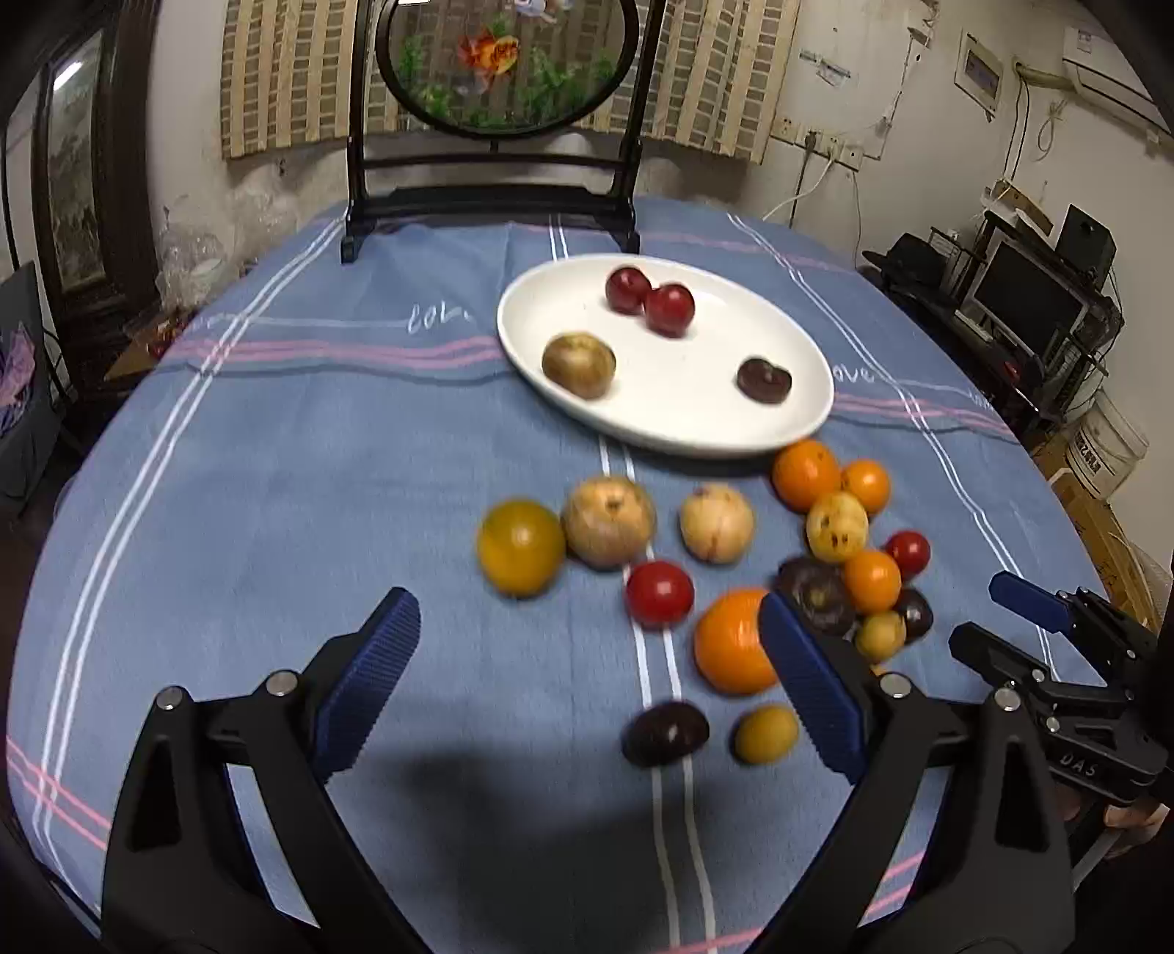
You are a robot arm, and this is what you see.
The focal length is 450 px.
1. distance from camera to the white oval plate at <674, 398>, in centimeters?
29.9
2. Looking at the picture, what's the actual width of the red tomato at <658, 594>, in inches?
1.1
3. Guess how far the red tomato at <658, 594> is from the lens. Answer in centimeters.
17.7
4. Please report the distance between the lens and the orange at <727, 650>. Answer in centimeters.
15.6
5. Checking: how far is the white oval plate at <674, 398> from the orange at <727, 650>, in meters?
0.184
